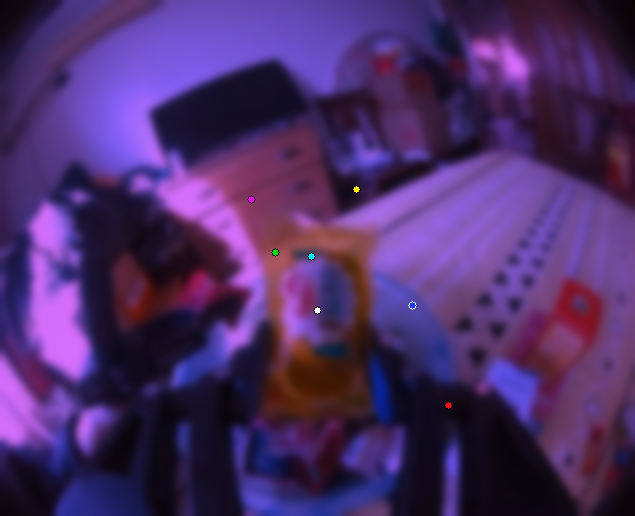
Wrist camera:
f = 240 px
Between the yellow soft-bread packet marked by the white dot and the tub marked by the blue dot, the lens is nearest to the yellow soft-bread packet.
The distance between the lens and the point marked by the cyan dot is 10.8 cm.
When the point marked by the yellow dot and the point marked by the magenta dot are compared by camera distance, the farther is the point marked by the yellow dot.
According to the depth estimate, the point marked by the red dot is 6.6 cm from the camera.
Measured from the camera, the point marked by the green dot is 11.7 cm away.
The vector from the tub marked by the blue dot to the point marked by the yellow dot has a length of 126.7 cm.
